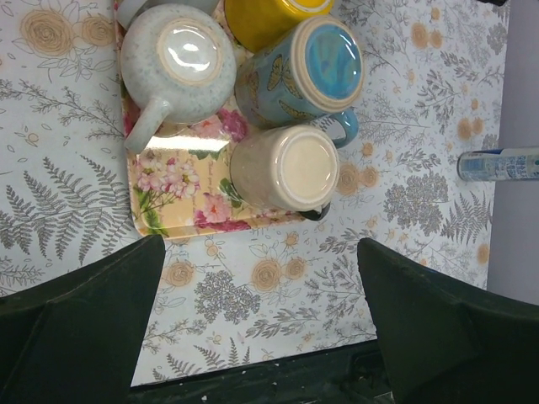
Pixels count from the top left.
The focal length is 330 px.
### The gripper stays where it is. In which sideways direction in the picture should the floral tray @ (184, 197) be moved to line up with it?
right

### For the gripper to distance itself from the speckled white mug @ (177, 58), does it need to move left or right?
right

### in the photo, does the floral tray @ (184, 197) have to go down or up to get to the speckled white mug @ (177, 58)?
up

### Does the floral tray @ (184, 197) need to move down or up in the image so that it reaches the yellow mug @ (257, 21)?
up

